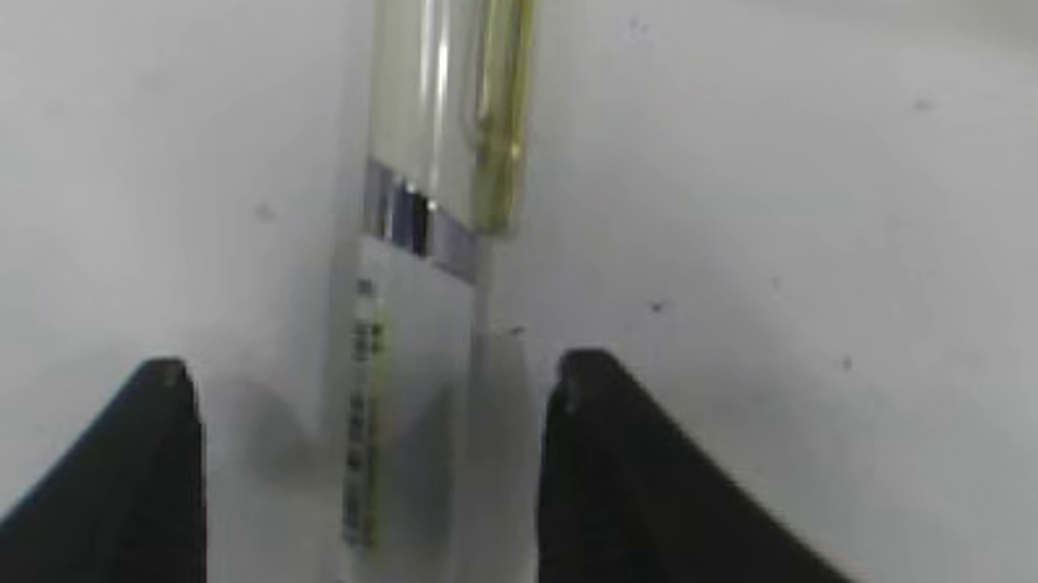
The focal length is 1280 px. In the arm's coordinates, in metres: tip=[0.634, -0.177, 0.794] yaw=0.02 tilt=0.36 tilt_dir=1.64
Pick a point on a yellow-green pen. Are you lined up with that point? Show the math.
Yellow-green pen: pixel (424, 226)
Going straight down, the gripper lands at: (363, 387)
Offset right in the image: about 0.006 m
Offset up in the image: about 0.015 m
Image right, in the arm's axes = (cos(yaw), sin(yaw)) = (cos(0.02), sin(0.02)) = (1.000, 0.020)
Image up, in the arm's axes = (-sin(yaw), cos(yaw)) = (-0.020, 1.000)
Move = offset right * image right + offset up * image up = 0.006 * (1.000, 0.020) + 0.015 * (-0.020, 1.000) = (0.006, 0.015) m
Goal = tip + move = (0.634, -0.177) + (0.006, 0.015) = (0.640, -0.162) m
Distance to move = sqrt(0.006^2 + 0.015^2) = 0.016 m
Lined up (within 0.02 m)? 0.016 < 0.02, so yes
